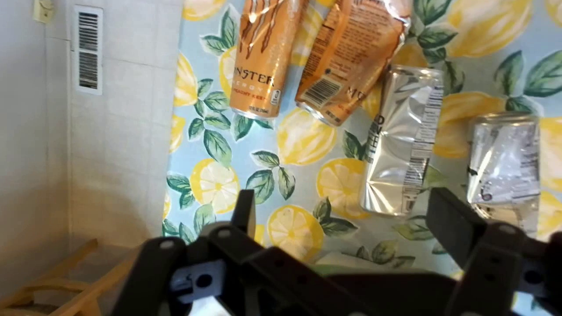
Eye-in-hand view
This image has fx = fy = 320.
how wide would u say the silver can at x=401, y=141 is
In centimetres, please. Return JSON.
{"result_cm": 6.0}
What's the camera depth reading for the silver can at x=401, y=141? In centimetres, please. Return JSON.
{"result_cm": 30.6}
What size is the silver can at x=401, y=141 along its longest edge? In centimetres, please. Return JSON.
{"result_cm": 14.4}
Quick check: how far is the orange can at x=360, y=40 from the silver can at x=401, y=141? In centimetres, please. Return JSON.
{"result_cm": 10.5}
